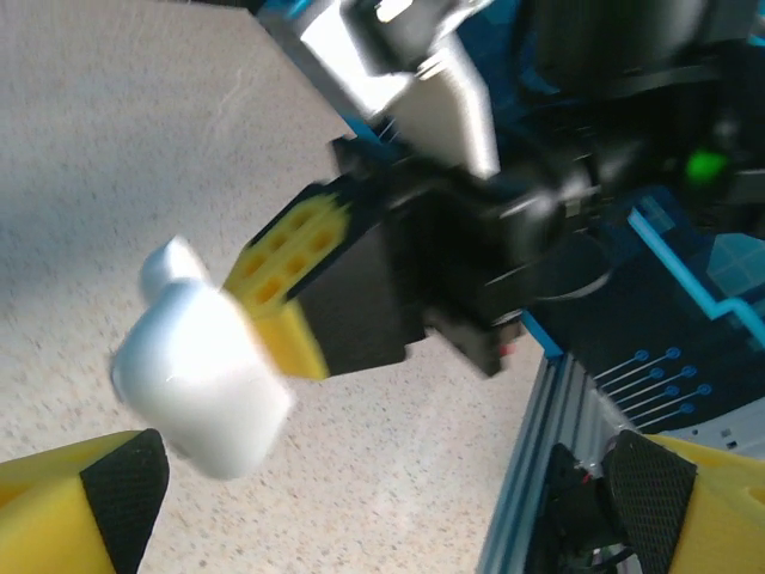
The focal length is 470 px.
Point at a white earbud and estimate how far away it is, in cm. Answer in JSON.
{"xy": [195, 371], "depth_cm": 10.9}
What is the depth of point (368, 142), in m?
0.19
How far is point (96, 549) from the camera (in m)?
0.07
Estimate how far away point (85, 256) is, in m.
0.34
